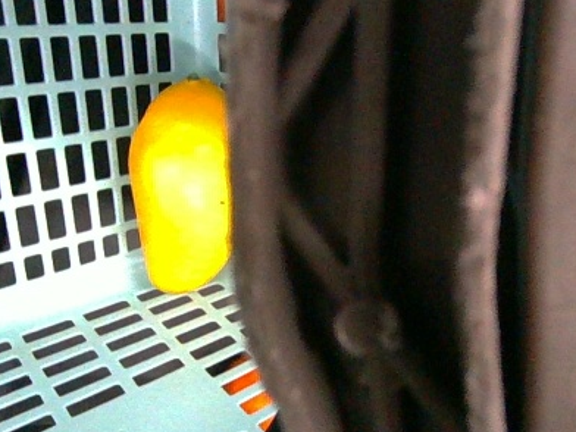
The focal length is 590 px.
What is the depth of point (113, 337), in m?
0.294
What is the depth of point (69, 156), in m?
0.295
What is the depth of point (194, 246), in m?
0.295
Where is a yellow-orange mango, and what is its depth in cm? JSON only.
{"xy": [184, 204], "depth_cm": 28.4}
